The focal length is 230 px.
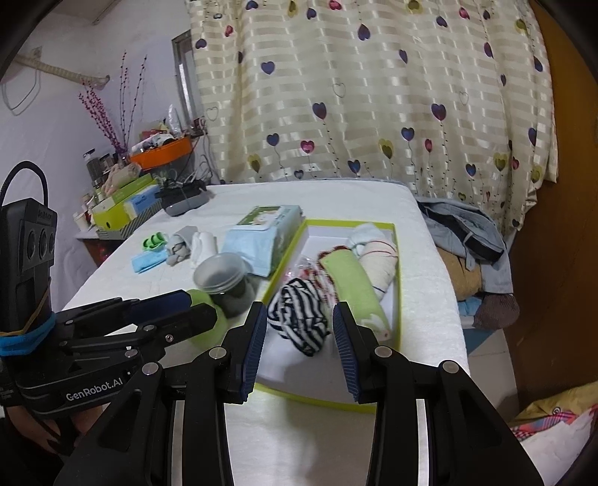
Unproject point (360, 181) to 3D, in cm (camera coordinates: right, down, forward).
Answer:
(17.3, -18.9, 59.8)

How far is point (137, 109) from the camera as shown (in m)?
0.776

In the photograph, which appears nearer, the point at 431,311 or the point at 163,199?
the point at 431,311

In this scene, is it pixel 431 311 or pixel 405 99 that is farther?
pixel 405 99

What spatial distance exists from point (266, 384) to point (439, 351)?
18.7 centimetres

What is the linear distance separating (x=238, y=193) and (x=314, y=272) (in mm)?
498

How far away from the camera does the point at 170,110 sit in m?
0.788

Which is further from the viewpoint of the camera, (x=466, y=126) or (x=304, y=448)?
(x=466, y=126)

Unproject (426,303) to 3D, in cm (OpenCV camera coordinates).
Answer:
(16.3, 6.6, 25.3)

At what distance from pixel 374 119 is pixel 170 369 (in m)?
0.817

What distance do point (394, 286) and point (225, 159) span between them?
2.341 ft

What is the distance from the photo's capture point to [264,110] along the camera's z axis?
0.678 metres

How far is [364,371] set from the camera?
71 millimetres

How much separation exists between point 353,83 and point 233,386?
2.609 feet

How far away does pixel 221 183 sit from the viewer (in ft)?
2.558

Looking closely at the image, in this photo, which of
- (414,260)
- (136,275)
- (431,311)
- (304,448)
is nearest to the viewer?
(304,448)

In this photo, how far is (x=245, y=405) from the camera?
18.7cm

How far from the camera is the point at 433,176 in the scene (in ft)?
2.367

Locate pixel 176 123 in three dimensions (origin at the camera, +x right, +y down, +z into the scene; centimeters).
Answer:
(-54.9, -57.6, 82.5)

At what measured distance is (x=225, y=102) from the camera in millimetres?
636

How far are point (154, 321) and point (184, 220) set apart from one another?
1.689 feet

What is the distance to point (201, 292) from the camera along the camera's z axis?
0.246m

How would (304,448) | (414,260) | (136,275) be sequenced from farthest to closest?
(136,275) > (414,260) > (304,448)
